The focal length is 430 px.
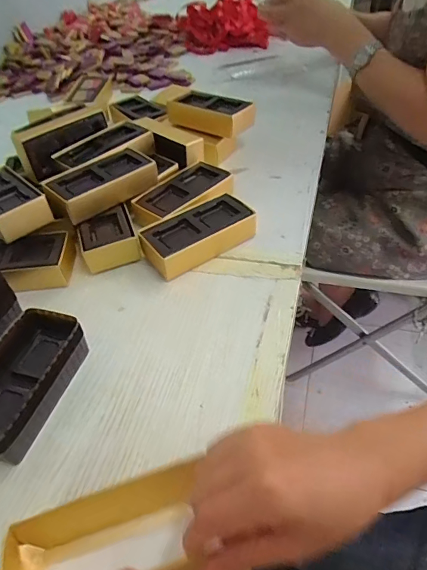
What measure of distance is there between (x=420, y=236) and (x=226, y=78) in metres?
0.460

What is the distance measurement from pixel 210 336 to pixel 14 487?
187 mm

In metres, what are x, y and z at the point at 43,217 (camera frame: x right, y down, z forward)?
(-0.177, -0.070, 0.442)

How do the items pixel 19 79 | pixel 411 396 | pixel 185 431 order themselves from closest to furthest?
pixel 185 431 < pixel 19 79 < pixel 411 396

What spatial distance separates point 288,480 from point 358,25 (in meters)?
0.664

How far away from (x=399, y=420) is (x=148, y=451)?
0.175 meters

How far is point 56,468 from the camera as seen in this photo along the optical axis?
1.024ft

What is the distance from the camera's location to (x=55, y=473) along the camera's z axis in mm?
309

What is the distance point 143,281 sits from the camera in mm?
435

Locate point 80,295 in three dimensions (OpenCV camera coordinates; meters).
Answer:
(-0.134, 0.011, 0.431)

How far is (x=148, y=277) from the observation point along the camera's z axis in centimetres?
44.0

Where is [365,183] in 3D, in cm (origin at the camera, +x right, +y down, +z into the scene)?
(28.9, -19.4, 81.0)

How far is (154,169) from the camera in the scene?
1.605 ft

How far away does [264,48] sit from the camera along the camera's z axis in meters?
0.900

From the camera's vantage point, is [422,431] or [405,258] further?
[405,258]

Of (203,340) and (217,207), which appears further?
(217,207)

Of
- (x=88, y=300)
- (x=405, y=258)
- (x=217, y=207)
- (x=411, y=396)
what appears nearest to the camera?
(x=88, y=300)

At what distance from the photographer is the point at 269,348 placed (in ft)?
1.202

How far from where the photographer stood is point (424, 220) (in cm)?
74.4

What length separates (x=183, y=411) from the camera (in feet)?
1.095

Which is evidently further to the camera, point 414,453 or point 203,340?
point 203,340

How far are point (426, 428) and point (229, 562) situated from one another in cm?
14.3

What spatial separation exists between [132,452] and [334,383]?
0.903 meters
